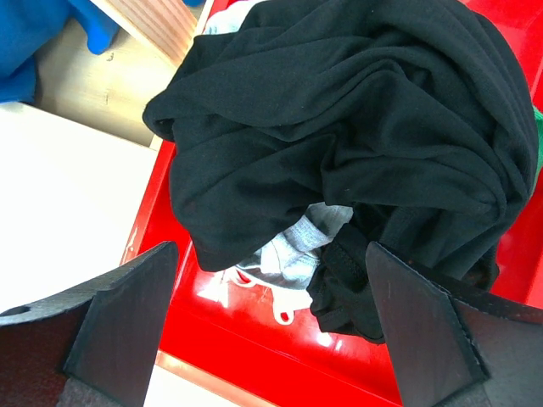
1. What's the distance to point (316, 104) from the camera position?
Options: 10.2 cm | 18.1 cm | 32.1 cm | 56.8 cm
18.1 cm
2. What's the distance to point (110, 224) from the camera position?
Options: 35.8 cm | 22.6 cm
35.8 cm
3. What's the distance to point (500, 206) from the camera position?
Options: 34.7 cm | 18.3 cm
18.3 cm
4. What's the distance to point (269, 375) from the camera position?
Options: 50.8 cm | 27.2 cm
27.2 cm
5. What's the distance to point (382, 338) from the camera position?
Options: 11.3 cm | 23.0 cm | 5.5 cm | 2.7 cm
23.0 cm
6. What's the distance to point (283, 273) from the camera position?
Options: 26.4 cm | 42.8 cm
26.4 cm
